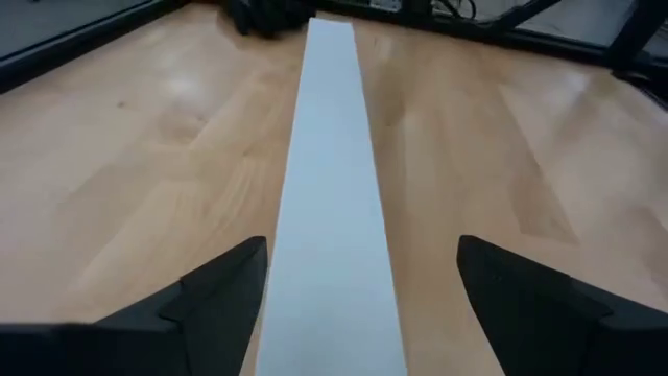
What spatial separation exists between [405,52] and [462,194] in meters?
0.306

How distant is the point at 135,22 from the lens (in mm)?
428

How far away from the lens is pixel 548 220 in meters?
0.267

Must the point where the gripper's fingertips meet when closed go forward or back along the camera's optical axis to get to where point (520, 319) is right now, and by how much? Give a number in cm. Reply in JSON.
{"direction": "back", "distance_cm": 3.2}

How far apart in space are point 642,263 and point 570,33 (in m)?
0.512

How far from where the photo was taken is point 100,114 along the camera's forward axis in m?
0.284

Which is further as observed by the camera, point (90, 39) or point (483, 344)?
point (90, 39)

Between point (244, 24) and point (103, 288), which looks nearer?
point (103, 288)

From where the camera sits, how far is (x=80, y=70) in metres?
0.333

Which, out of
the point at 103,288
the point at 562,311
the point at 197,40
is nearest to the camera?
the point at 562,311

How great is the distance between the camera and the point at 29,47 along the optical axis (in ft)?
1.040

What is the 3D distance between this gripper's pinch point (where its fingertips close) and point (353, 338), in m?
0.040

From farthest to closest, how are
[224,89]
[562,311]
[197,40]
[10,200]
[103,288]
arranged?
[197,40], [224,89], [10,200], [103,288], [562,311]

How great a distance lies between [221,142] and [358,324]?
202mm

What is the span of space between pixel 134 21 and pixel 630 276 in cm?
57.5

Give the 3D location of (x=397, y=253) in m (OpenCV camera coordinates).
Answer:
(0.039, 0.040, 0.220)

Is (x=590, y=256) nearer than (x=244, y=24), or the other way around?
(x=590, y=256)

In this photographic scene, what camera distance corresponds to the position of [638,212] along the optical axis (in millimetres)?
294

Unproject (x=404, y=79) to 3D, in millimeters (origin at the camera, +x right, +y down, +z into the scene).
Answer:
(86, -141, 428)

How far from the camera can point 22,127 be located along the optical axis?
256 millimetres

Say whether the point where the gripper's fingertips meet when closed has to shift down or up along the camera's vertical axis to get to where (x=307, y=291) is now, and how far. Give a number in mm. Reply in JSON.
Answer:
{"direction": "down", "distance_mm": 23}

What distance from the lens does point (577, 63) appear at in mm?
591

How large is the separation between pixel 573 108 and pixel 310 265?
45.8cm

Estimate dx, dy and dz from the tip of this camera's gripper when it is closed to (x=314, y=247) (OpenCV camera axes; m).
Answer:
(-0.020, 0.007, 0.049)

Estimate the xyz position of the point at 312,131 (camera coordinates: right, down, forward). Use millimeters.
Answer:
(-16, -41, 231)

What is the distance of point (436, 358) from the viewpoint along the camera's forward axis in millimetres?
171

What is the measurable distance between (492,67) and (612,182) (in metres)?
0.259
